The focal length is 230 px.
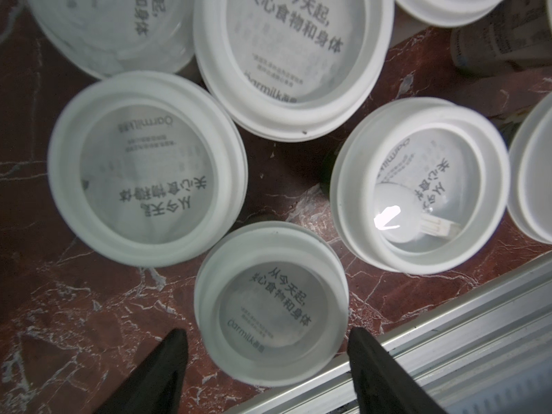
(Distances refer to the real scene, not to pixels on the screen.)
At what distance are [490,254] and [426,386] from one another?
0.125 meters

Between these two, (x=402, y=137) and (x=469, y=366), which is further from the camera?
(x=469, y=366)

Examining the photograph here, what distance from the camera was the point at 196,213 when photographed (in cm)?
9.2

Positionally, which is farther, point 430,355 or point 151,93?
point 430,355

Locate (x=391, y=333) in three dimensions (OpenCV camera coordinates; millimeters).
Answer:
(99, 102, 205)

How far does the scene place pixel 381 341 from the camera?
0.675 feet

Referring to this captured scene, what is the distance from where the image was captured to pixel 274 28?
3.39 inches

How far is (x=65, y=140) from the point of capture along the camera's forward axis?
7.7 cm

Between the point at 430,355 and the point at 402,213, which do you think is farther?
the point at 430,355

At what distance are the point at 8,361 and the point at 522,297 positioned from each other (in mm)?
426

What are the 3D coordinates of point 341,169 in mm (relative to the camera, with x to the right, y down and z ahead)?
(27, -15, 99)

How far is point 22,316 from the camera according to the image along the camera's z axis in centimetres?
16.6

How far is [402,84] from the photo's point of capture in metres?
0.163

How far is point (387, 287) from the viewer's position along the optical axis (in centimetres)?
19.5

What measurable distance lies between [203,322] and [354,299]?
0.458 ft

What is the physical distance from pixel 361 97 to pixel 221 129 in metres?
0.056

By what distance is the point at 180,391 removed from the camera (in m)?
0.086
